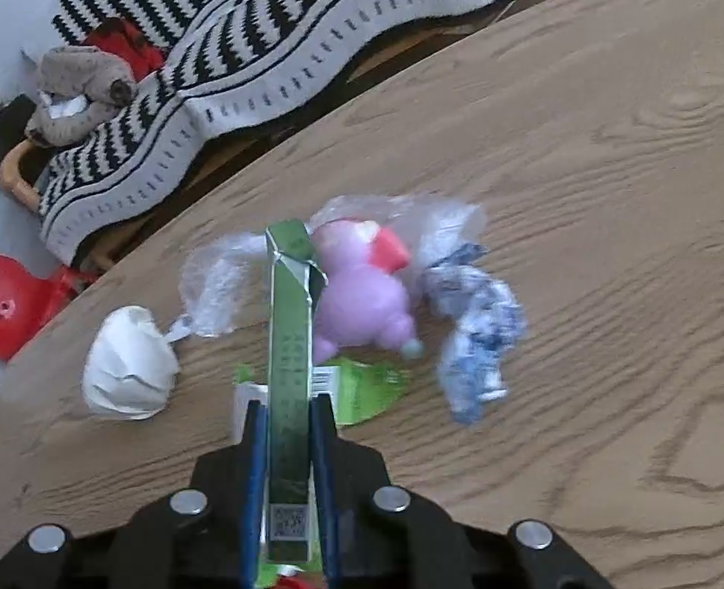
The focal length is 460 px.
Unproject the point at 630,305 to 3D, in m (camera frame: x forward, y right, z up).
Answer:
(0.191, 0.128, -0.005)

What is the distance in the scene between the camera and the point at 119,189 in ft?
3.12

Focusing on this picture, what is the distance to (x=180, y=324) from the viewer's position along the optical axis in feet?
1.14

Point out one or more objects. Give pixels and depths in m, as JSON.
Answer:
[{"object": "purple toy pig", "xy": [362, 295], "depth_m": 0.224}, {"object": "flattened grey-green box", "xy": [291, 350], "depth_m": 0.132}, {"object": "crumpled blue-white wrapper", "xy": [480, 334], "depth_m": 0.190}]

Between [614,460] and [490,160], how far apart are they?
20.1cm

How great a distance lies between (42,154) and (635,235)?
4.788 ft

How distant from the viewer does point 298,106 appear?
33.92 inches

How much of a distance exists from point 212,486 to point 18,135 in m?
1.79

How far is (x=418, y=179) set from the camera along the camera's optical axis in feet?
1.03

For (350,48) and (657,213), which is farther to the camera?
(350,48)

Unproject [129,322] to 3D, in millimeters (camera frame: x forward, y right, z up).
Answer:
(302, -167, -20)

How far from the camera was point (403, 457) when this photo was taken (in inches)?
8.33

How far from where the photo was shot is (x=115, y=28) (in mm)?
1084

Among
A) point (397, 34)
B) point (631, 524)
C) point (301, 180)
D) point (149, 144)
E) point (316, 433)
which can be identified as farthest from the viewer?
point (149, 144)

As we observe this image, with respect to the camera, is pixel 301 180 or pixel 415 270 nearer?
pixel 415 270

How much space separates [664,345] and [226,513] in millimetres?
188

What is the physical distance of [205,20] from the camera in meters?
1.12

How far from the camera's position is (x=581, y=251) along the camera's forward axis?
21.9 cm
